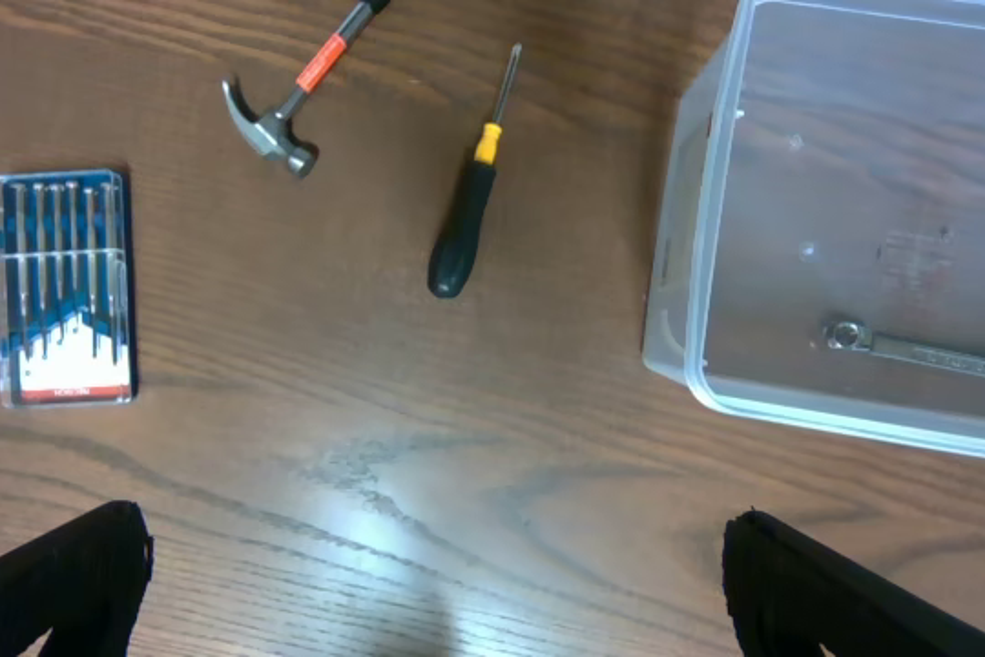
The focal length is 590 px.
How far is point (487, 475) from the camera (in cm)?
33.5
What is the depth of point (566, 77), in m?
0.337
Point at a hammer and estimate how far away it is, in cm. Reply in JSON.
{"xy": [265, 130], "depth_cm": 33.3}
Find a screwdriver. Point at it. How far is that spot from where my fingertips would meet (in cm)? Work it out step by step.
Where the fingertips would meet: at (433, 538), depth ≈ 9.5 cm
Screwdriver: at (456, 249), depth ≈ 32.7 cm
Forward = object depth - fingertip depth = 32.7 - 9.5 = 23.2 cm
Right of the fingertips ≈ 1.1 cm
Down from the fingertips ≈ -7.8 cm
Distance = √(forward² + right² + down²) = √(23.2² + 1.1² + (-7.8)²) = 24.5 cm
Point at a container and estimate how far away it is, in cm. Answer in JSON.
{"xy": [841, 203], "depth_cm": 33.3}
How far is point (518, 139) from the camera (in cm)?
33.7
